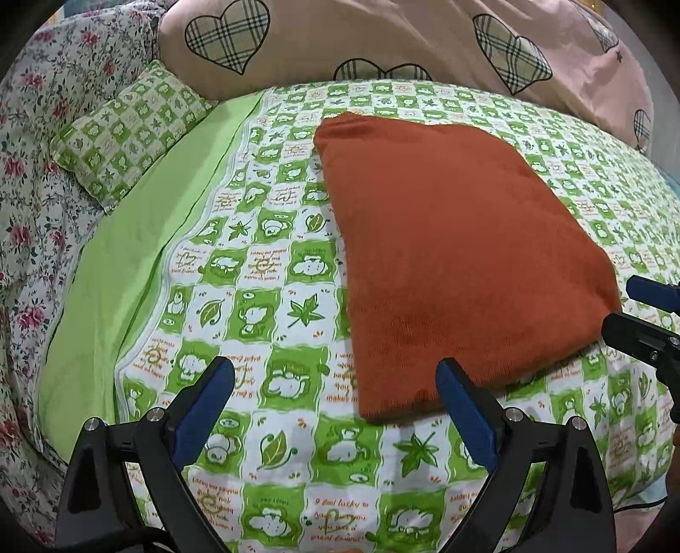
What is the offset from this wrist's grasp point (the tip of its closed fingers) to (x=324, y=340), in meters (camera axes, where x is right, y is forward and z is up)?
(-0.007, 0.042, -0.002)

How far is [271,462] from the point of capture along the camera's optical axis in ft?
0.414

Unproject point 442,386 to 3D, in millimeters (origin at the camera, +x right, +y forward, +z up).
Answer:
(47, 104, -45)

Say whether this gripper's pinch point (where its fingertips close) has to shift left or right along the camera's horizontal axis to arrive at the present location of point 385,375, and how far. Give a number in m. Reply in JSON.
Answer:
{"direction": "right", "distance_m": 0.028}

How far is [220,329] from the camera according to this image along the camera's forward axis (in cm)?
18.5

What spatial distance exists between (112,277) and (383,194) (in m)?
0.307

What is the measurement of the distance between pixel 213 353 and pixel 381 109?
16.34 inches

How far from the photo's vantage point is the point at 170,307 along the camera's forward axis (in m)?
0.200

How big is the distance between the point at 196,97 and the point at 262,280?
0.539 metres

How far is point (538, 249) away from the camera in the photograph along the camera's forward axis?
0.514ft

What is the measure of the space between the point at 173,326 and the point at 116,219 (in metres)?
0.277

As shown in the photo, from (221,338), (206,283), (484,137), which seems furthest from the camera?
(484,137)

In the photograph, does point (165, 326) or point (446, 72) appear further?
point (446, 72)

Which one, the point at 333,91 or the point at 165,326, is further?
the point at 333,91

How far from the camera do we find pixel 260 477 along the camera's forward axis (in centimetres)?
12.1

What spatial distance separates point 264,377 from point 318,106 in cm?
42.5

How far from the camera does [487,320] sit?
0.138 m

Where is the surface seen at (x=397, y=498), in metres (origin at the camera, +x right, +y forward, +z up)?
(0.035, 0.108, -0.119)

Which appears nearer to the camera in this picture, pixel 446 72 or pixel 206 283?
pixel 206 283

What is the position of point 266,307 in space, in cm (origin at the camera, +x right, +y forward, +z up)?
(-5.2, 19.4, -1.6)

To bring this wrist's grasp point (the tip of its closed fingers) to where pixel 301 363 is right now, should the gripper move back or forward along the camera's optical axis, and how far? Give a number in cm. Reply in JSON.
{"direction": "forward", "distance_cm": 3.4}

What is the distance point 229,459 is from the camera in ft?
0.420

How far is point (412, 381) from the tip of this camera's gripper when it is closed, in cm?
4.6

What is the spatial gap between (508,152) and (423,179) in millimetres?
133

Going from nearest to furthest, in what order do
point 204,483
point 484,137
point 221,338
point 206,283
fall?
point 204,483 → point 221,338 → point 206,283 → point 484,137

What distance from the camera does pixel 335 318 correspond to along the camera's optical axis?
7.17 inches

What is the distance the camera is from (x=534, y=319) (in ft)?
0.436
